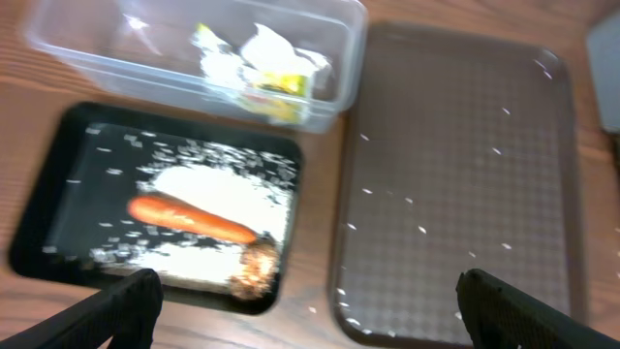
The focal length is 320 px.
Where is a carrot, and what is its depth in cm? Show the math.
Location: (158, 211)
Edge pixels: (190, 231), (195, 208)
Size in the image = √((195 − 190)² + (231 − 208)²) = 24 px
Real size ≈ 2.6 cm
Distance = focal length × real size / size in the image = 320 × 2.6 / 24 = 34.7 cm
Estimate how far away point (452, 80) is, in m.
0.427
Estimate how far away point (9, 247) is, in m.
0.318
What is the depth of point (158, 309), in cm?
9.5
